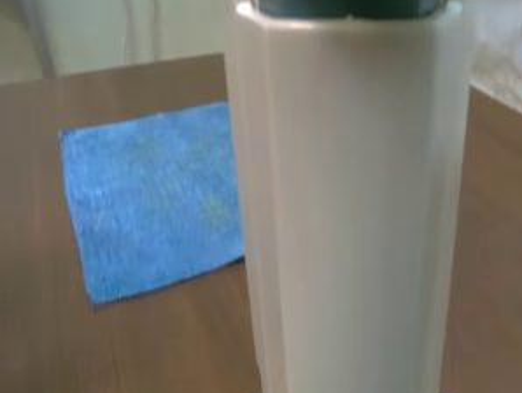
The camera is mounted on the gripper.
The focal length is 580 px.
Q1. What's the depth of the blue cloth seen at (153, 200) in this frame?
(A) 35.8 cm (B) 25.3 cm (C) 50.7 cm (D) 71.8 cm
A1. (C)

